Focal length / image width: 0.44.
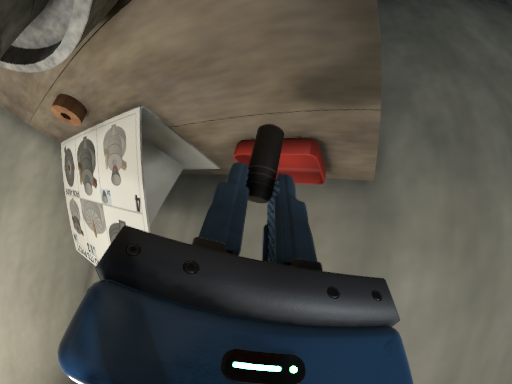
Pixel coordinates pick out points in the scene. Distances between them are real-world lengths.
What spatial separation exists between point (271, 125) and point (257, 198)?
5.2 cm

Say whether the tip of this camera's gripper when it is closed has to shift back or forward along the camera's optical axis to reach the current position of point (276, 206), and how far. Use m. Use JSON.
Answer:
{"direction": "back", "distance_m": 0.038}

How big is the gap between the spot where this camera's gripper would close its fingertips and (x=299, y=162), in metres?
0.180

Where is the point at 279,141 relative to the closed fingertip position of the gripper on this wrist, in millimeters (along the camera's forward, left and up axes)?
(-1, -14, 31)

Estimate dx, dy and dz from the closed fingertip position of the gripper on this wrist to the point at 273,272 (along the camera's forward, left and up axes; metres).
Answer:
(-0.089, -0.003, -0.028)

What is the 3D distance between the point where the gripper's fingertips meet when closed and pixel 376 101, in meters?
0.130

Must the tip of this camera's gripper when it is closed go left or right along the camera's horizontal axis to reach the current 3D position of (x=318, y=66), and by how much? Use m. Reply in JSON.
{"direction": "right", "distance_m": 0.047}

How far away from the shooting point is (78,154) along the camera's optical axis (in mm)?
370

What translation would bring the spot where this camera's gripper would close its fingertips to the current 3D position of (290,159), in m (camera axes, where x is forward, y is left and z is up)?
(0.163, -0.047, 0.042)

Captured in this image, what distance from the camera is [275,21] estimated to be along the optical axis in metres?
0.123

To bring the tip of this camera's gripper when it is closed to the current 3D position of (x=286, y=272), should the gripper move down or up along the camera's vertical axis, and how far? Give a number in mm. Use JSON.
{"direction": "down", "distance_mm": 28}

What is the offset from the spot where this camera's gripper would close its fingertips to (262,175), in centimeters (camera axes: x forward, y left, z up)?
(-1.1, -0.2, 0.6)

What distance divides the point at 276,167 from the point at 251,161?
0.056 feet

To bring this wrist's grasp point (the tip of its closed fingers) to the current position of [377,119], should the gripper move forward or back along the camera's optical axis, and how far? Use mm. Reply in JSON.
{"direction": "forward", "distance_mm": 38}

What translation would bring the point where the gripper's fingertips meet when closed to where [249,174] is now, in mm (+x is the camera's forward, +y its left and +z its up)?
(-8, 6, 7)

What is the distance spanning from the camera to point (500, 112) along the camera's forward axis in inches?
9.53

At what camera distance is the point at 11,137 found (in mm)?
324

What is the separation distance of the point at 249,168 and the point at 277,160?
0.064ft

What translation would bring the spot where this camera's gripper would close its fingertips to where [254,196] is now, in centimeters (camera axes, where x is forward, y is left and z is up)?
(-1.2, 0.3, -0.7)

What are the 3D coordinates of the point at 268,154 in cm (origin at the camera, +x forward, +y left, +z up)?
(14.7, -0.8, 2.4)
